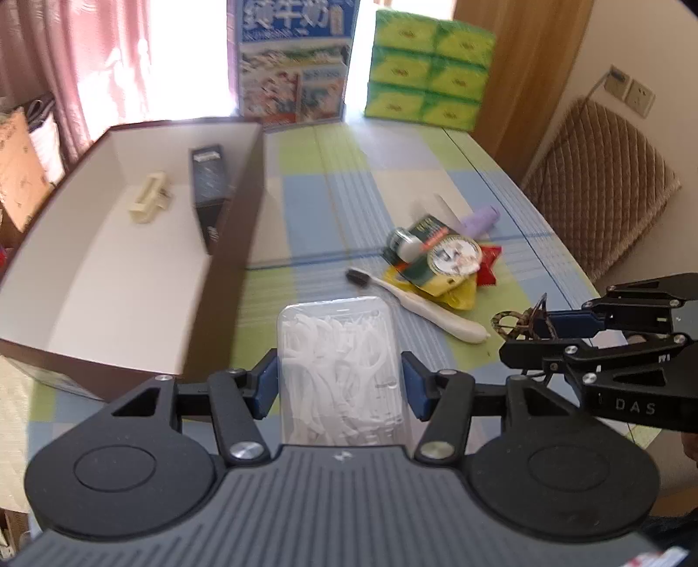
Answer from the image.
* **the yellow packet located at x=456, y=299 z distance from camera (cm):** 35.9
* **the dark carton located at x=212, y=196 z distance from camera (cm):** 32.7
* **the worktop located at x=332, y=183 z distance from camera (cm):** 49.9
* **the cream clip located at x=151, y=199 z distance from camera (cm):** 39.4
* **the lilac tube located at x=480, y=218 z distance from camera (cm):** 45.1
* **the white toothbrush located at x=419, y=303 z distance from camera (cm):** 36.3
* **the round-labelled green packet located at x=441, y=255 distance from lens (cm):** 38.6
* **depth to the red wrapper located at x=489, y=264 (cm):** 39.2
